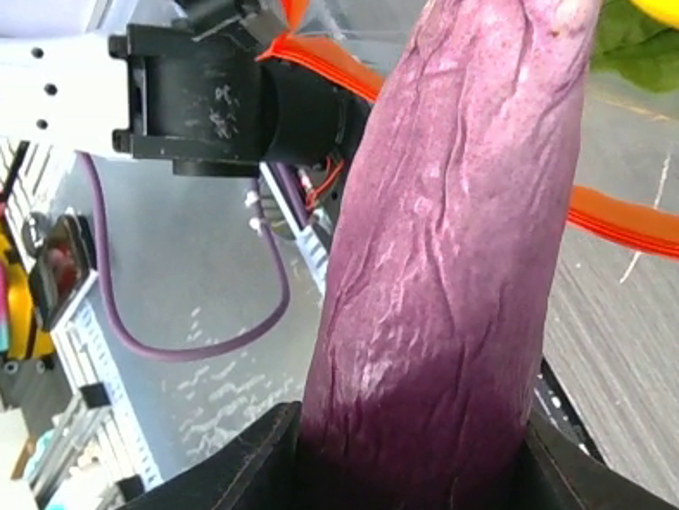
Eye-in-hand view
Work out how far left or right the dark purple eggplant is from the claw. (Unit: cm) Just the number. Count left as positive.
-0.8
